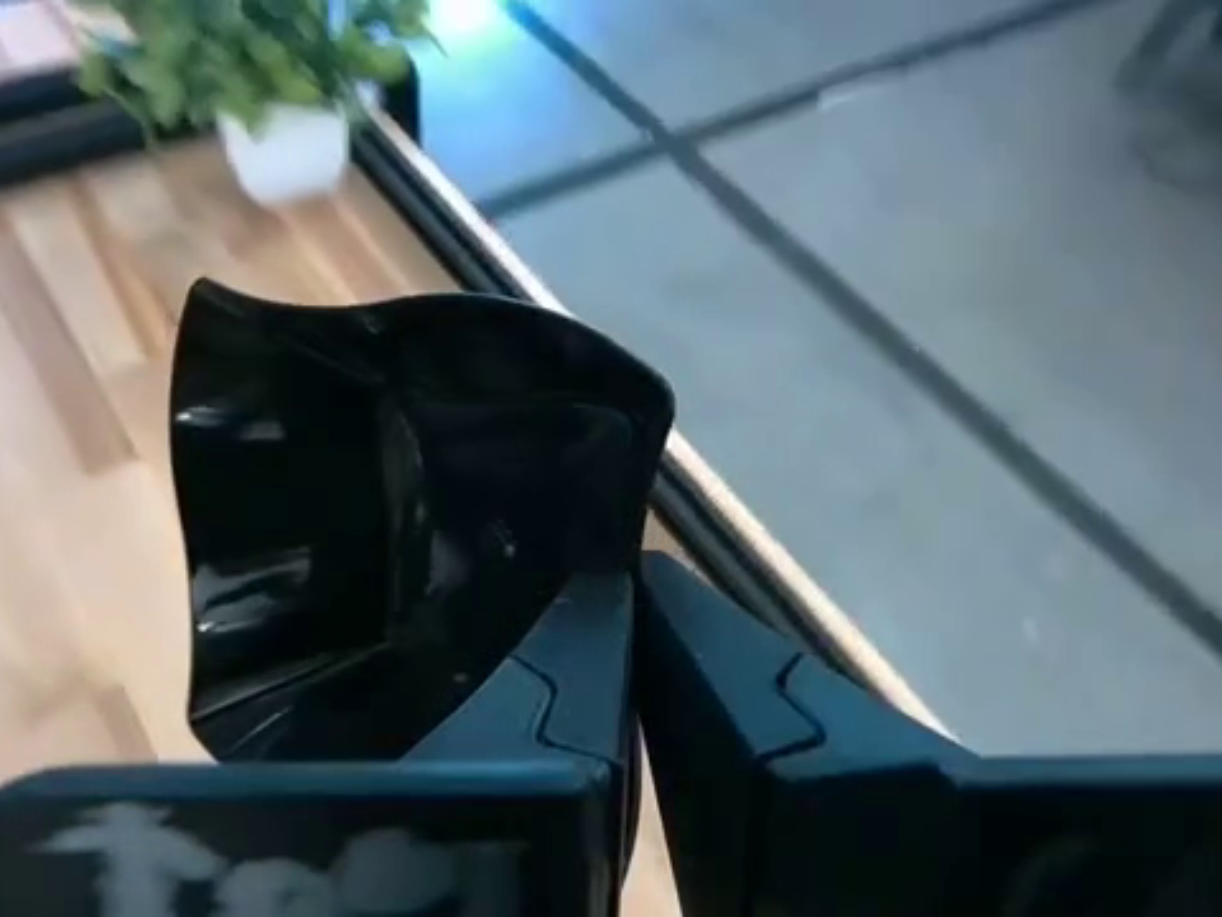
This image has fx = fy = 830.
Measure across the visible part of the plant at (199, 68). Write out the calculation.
True size ≈ 16.9 cm
Opposite edges: (80, 68), (406, 68)
Size in pixels = 406 − 80 = 326 px
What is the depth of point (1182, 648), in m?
1.39
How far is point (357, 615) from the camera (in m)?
0.15
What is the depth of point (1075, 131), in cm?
222.4
